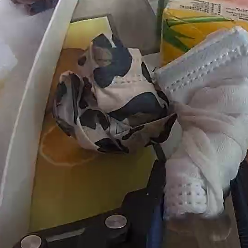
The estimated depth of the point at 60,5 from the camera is 18.1cm.
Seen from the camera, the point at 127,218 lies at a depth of 8.2cm.
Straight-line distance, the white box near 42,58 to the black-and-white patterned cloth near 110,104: 6.3cm.
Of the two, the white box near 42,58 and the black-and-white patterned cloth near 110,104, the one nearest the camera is the black-and-white patterned cloth.
